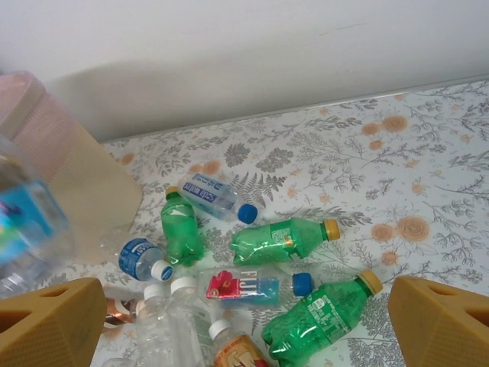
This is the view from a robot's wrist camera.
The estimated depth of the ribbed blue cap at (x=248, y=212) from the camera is 20in.
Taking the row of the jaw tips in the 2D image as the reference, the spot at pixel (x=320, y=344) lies below it.
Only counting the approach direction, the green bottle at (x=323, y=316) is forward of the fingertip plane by 7in.
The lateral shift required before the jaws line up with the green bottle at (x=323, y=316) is 4in right.
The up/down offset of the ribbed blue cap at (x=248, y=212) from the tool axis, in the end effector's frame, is 7in down.
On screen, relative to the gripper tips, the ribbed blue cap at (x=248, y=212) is higher.
